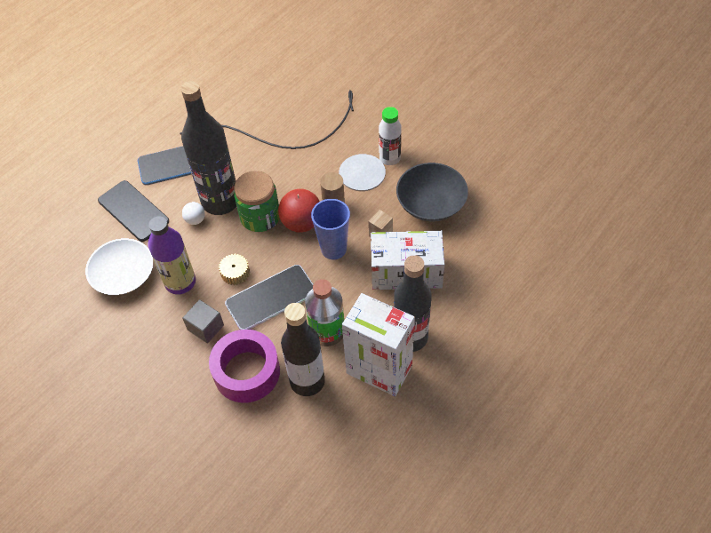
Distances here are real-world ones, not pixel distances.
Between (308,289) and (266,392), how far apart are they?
21.2 cm

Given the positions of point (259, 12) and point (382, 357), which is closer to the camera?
point (382, 357)

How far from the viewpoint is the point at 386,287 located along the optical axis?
4.963ft

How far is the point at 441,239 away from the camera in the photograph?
1480 millimetres

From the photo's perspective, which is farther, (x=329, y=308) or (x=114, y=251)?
(x=114, y=251)

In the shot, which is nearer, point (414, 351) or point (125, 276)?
point (414, 351)

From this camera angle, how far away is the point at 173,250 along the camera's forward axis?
4.676ft

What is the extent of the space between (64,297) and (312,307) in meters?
0.48

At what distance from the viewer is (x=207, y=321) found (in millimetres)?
1442

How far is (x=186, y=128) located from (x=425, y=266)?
476 millimetres

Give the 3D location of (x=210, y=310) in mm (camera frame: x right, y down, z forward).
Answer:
(-250, 76, 1454)

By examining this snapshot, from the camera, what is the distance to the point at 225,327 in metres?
1.49

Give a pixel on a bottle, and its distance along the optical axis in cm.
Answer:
(415,298), 131.9 cm

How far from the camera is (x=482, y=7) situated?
1921 millimetres

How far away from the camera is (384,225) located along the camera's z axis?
1537 mm

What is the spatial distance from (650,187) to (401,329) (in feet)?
2.15

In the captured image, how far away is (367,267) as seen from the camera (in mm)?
1546

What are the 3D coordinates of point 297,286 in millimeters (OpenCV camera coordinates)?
(-105, 36, 1519)
